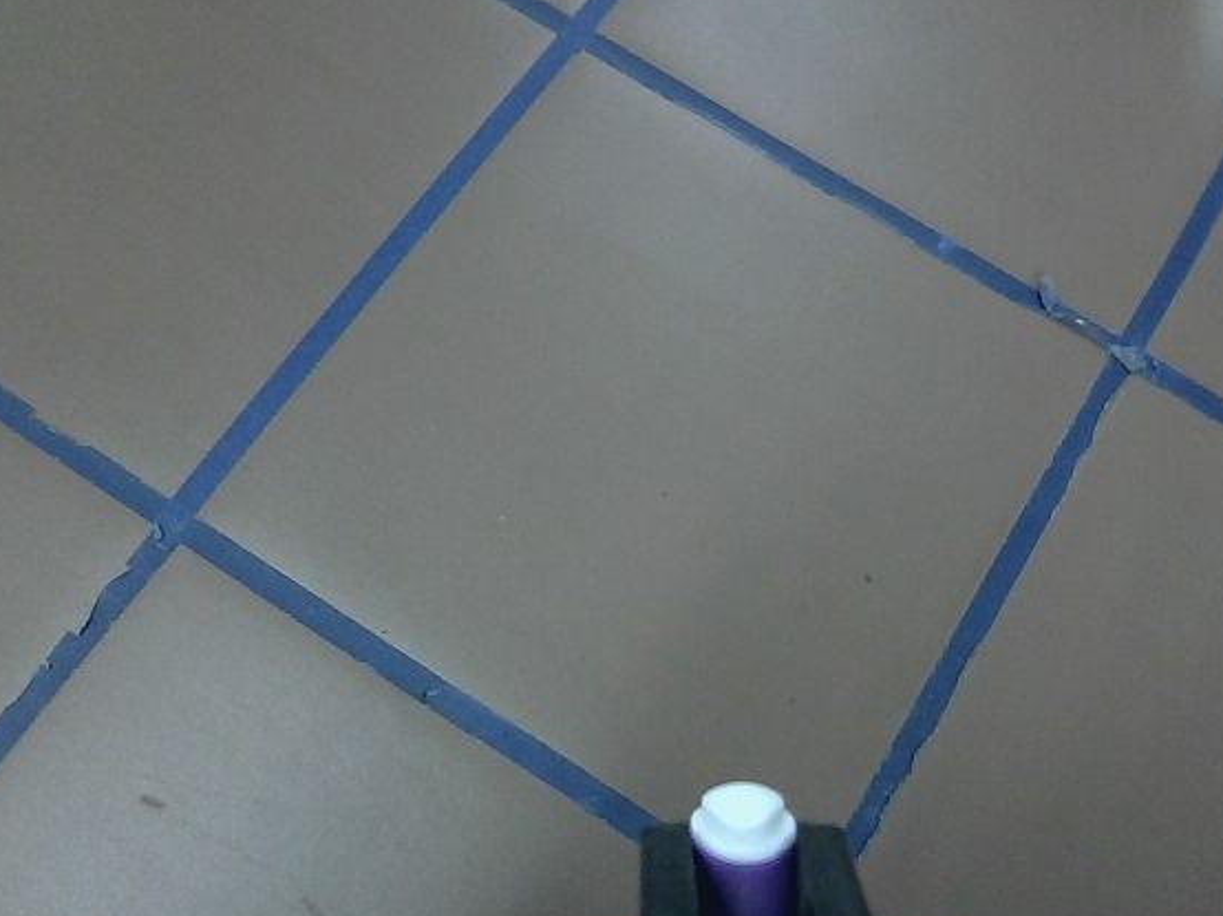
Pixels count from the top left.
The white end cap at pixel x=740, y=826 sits 143 mm from the camera.
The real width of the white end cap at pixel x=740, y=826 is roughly 15 mm.
